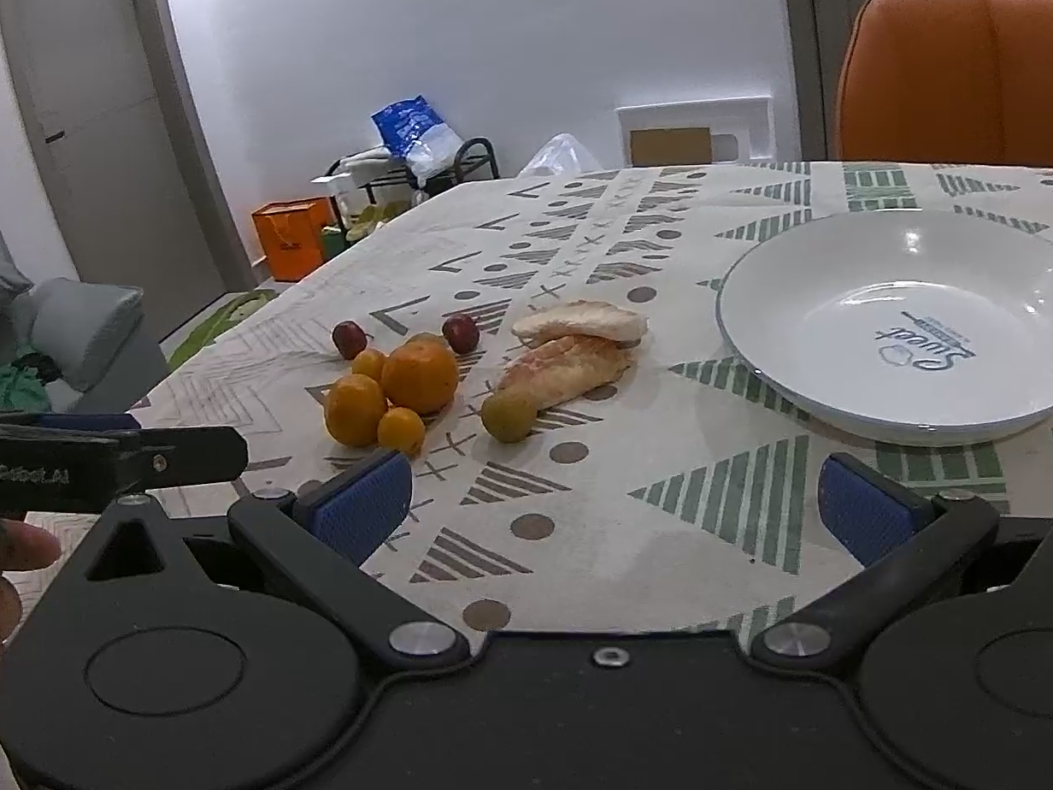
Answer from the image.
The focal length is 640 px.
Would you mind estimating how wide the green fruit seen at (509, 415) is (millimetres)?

The green fruit seen at (509, 415): about 26 mm.

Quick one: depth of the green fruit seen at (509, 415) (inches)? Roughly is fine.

The camera is 12 in from the green fruit seen at (509, 415).

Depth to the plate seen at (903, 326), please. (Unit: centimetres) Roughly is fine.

Roughly 32 cm.

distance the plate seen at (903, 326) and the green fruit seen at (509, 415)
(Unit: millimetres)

Estimated: 214 mm.

